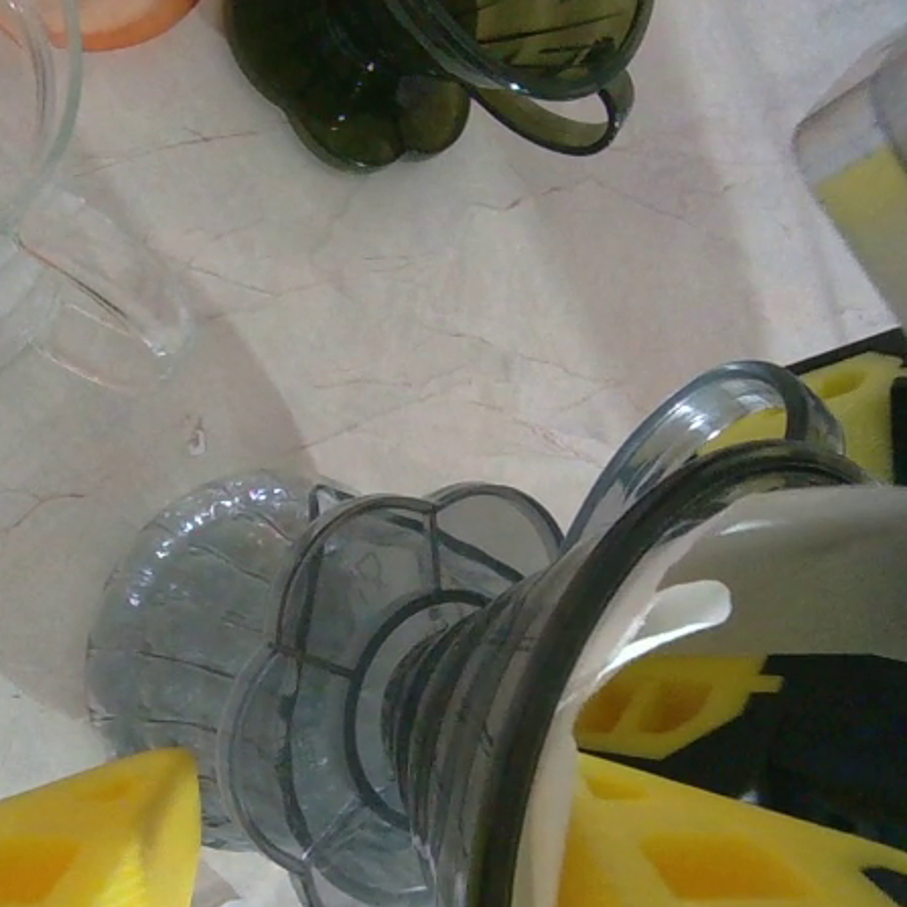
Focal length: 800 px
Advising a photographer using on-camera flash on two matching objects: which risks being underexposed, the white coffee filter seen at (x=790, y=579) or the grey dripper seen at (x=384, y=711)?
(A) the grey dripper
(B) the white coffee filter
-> (A)
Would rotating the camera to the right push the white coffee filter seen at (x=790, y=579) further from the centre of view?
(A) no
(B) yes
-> (A)
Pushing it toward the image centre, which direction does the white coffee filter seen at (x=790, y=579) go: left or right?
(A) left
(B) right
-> (A)
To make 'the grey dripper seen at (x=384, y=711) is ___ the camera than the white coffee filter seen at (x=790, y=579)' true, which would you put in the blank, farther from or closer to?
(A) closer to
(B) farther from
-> (B)
